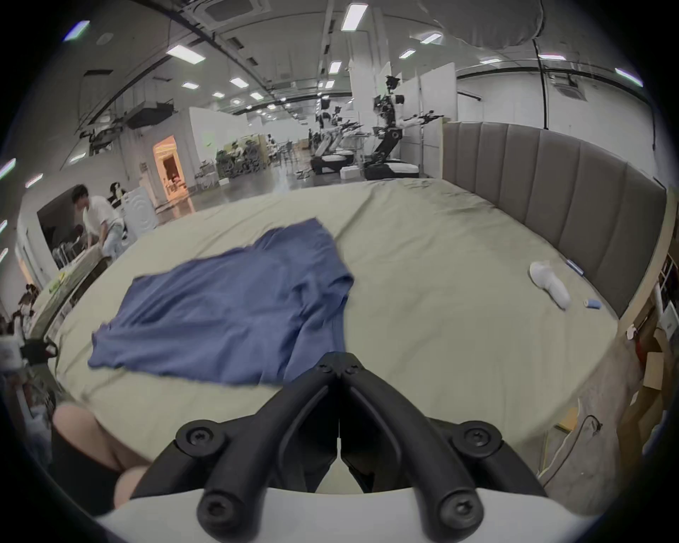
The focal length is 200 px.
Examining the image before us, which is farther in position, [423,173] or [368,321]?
[423,173]

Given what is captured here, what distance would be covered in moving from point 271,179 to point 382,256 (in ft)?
15.513

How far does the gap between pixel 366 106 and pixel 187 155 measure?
6.008m

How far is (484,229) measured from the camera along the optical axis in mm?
487

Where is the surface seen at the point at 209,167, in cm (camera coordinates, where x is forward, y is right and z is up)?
(520.8, -430.2, 347.6)

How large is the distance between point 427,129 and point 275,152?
566.5 centimetres

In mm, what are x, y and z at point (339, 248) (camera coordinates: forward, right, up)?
(459, 0, 54)

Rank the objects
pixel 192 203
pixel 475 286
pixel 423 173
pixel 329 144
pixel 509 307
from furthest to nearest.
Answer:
pixel 192 203 → pixel 329 144 → pixel 423 173 → pixel 475 286 → pixel 509 307

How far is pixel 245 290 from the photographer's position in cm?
36.4

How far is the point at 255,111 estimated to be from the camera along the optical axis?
5489mm

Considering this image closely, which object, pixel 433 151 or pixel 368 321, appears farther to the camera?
pixel 433 151

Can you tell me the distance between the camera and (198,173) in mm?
5167

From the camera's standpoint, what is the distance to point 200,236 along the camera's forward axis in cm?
64.6

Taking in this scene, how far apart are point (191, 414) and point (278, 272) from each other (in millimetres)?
305

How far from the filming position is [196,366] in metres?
0.229

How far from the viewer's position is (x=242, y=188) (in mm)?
3985

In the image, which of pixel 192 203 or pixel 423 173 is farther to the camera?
pixel 192 203

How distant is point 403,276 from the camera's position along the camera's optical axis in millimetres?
362

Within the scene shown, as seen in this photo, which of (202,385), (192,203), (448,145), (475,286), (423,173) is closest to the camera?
(202,385)

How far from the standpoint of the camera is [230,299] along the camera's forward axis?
34.4 cm

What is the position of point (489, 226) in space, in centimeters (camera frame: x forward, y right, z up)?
(50.2, 46.3, 14.1)

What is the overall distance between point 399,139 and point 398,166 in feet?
1.204

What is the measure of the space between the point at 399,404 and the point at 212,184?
23.145 ft
